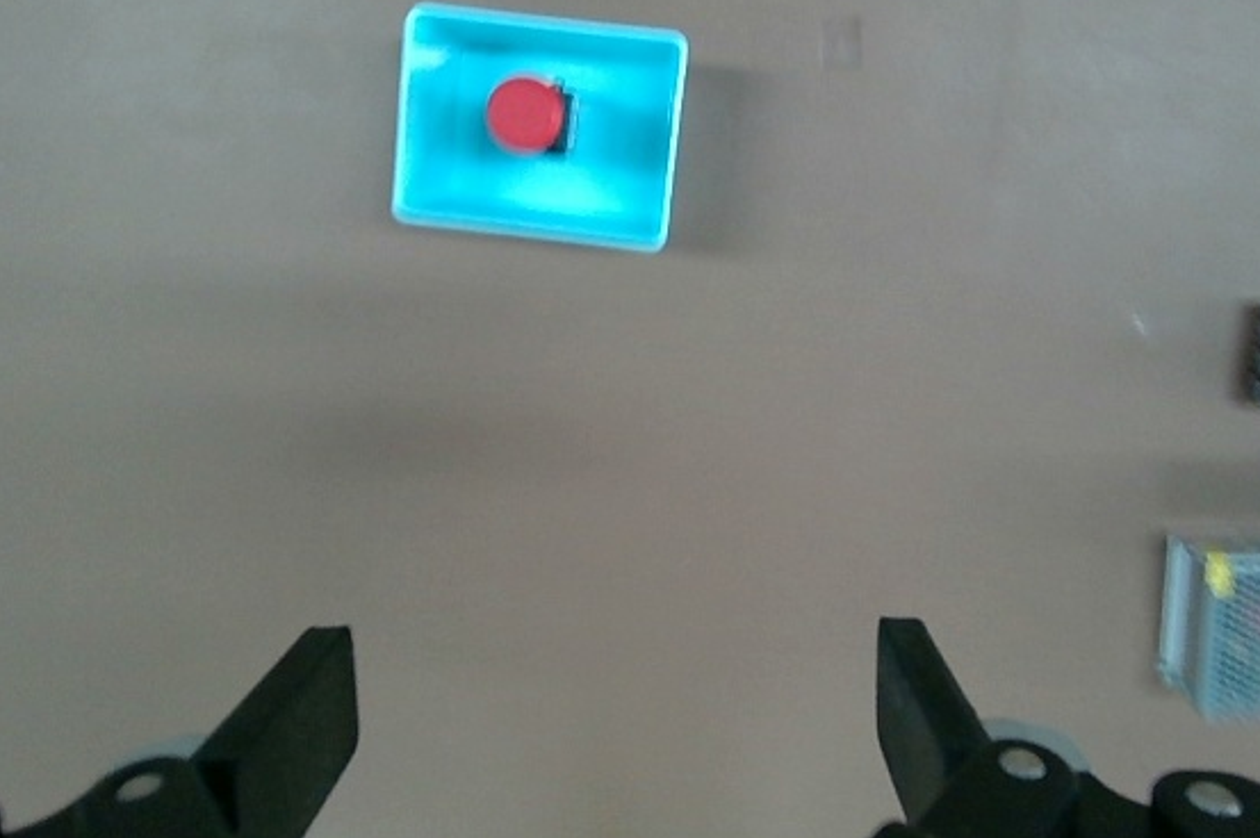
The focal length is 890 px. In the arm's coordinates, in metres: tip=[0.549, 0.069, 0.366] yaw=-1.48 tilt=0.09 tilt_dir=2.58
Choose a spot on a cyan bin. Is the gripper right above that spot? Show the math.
Cyan bin: at (636, 140)
Where the gripper would land: (693, 314)
Gap right in the image ≈ -0.032 m
Gap up in the image ≈ 0.103 m
Image right, in the arm's axes = (cos(yaw), sin(yaw)) = (cos(-1.48), sin(-1.48)) = (0.091, -0.996)
Image up, in the arm's axes = (-sin(yaw), cos(yaw)) = (0.996, 0.091)
Move = gap right · image right + gap up · image up = -0.032 · (0.091, -0.996) + 0.103 · (0.996, 0.091) = (0.100, 0.041) m
Goal = tip + move = (0.549, 0.069) + (0.100, 0.041) = (0.649, 0.110) m
Distance to move = √(0.100² + 0.041²) = 0.108 m
Lined up (within 0.02 m)? 0.108 ≥ 0.02, so no
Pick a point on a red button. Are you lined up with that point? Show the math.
Red button: at (527, 114)
Where the gripper would land: (693, 314)
Gap right in the image ≈ -0.077 m
Gap up in the image ≈ 0.114 m
Image right, in the arm's axes = (cos(yaw), sin(yaw)) = (cos(-1.48), sin(-1.48)) = (0.091, -0.996)
Image up, in the arm's axes = (-sin(yaw), cos(yaw)) = (0.996, 0.091)
Move = gap right · image right + gap up · image up = -0.077 · (0.091, -0.996) + 0.114 · (0.996, 0.091) = (0.107, 0.087) m
Goal = tip + move = (0.549, 0.069) + (0.107, 0.087) = (0.656, 0.156) m
Distance to move = √(0.107² + 0.087²) = 0.138 m
Lined up (within 0.02 m)? 0.138 ≥ 0.02, so no
